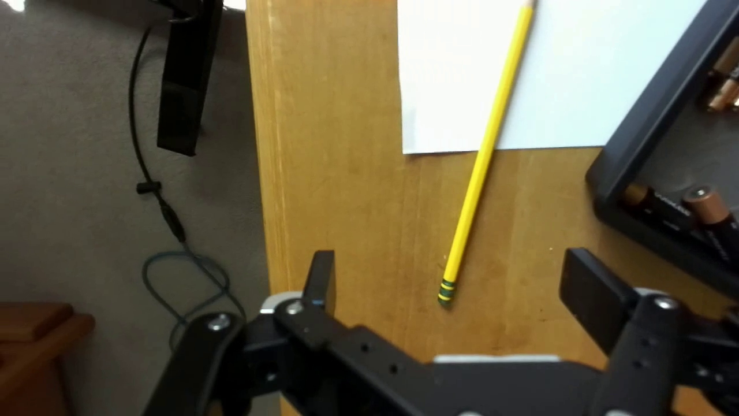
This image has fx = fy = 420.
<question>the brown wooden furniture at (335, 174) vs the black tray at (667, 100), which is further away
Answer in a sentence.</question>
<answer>The brown wooden furniture is farther.</answer>
